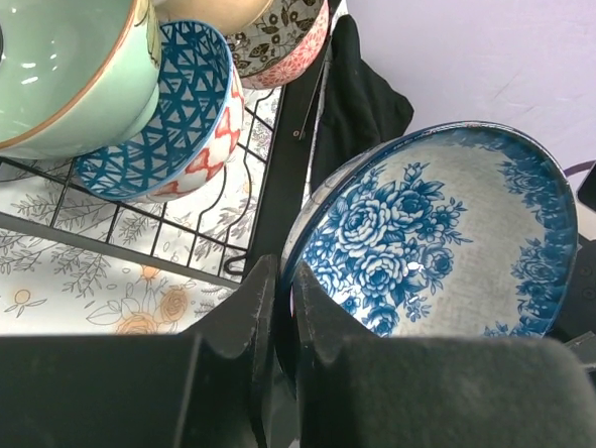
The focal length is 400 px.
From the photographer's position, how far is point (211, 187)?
1.173 ft

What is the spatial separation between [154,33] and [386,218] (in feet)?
0.43

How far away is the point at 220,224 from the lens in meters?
0.37

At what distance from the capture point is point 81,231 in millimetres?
259

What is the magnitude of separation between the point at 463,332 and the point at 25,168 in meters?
0.25

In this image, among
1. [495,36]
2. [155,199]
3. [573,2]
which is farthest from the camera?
[495,36]

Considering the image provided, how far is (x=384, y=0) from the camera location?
600 millimetres

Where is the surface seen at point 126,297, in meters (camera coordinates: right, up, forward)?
(-0.126, -0.054, 0.287)

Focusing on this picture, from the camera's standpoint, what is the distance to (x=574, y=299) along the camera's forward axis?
211 millimetres

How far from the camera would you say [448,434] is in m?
0.03

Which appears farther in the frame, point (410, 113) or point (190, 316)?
point (410, 113)

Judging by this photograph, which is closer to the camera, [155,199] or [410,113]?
[155,199]

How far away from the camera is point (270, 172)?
385mm

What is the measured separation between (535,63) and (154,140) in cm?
52.7

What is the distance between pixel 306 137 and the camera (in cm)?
37.7

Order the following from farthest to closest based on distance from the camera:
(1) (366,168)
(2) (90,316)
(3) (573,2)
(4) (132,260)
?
(3) (573,2) > (2) (90,316) > (4) (132,260) > (1) (366,168)

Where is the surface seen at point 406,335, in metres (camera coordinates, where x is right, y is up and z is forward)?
(0.050, -0.051, 0.183)

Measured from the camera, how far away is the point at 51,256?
0.24 meters

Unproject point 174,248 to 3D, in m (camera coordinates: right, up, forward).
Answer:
(-0.102, -0.020, 0.324)

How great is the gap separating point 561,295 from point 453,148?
7.4 centimetres

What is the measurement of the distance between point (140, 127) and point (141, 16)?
66 millimetres

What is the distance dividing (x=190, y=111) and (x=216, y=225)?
121 millimetres

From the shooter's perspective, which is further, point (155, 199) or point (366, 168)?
point (155, 199)
